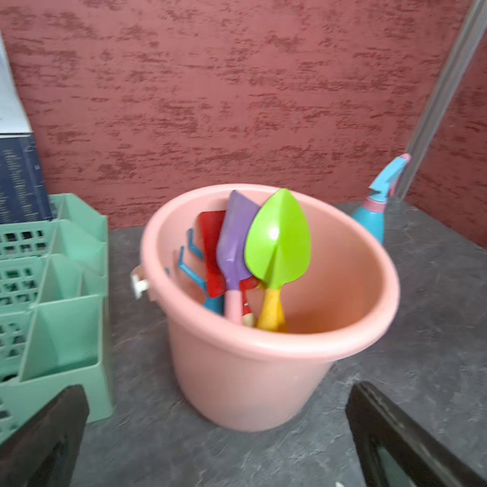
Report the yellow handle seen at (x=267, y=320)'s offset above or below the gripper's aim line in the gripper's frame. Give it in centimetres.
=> 11.3 centimetres down
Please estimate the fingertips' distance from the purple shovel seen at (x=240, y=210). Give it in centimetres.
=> Approx. 23.7 centimetres
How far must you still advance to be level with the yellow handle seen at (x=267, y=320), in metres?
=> Approx. 0.162 metres
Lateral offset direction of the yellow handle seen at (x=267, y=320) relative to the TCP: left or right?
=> Right
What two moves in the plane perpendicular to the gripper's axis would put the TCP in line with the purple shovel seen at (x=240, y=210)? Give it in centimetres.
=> 2.7 centimetres to the right / 2.4 centimetres down
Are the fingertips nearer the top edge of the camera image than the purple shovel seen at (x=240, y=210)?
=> No
